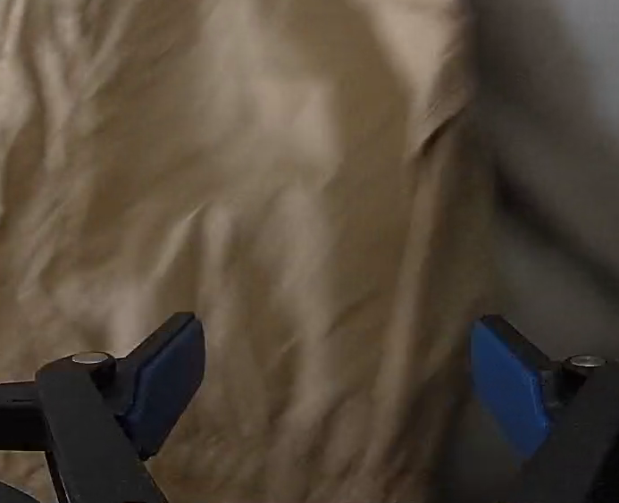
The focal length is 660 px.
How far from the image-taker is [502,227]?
0.609 ft

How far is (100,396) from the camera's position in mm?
86

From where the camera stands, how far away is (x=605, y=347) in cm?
16.1

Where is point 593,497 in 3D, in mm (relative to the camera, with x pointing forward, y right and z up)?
(63, 30, -27)

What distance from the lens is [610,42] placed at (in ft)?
0.525

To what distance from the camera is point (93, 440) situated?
75 mm

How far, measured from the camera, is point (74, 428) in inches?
3.04

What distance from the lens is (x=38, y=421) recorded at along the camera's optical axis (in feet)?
0.279

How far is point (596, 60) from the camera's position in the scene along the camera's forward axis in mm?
164

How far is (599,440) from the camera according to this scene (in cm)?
7.1
